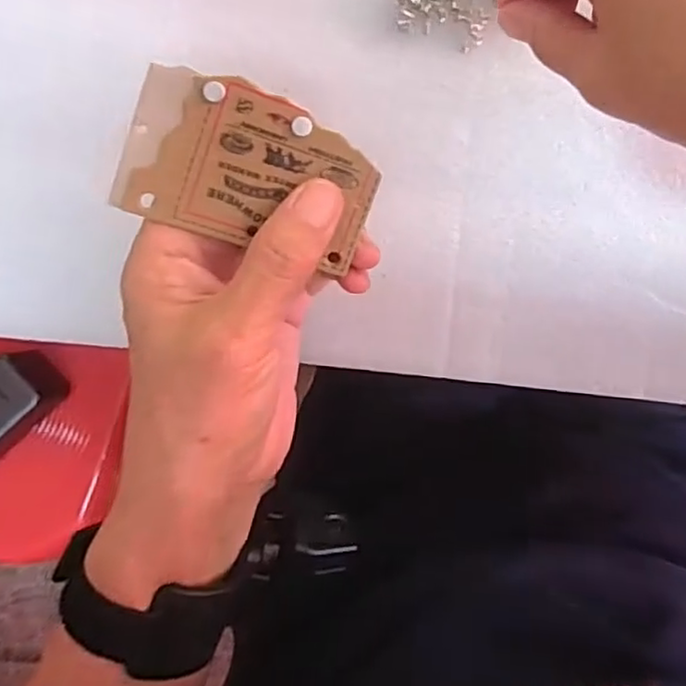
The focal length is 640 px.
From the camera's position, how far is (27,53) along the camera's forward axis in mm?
293

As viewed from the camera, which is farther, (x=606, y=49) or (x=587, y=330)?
(x=587, y=330)

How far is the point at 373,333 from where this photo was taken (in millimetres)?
287

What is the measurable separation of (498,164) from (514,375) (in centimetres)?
9.4

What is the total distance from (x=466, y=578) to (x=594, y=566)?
0.202 ft

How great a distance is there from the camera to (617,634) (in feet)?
0.894

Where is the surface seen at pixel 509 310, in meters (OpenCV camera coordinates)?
(0.075, -0.015, 0.280)

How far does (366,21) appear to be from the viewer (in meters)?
0.273

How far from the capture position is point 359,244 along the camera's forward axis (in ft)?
0.786

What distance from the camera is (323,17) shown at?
0.275m

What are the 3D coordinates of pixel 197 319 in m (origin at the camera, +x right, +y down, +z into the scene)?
(-0.046, -0.010, 0.221)

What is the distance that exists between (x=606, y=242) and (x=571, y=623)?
0.160 metres

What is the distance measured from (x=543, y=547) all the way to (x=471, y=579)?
4.0 centimetres

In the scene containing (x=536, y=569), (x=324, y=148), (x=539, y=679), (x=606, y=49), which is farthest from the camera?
(x=536, y=569)

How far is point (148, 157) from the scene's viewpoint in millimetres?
222

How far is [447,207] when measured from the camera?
278 mm

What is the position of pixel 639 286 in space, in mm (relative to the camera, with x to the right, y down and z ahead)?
(133, -25, 270)

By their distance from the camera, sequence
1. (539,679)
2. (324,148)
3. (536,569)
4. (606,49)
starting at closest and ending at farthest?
(606,49), (324,148), (539,679), (536,569)

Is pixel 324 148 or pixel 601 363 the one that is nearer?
pixel 324 148

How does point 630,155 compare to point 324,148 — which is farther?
point 630,155

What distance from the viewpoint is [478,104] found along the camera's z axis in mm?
270

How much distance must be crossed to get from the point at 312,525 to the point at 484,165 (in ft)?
0.578
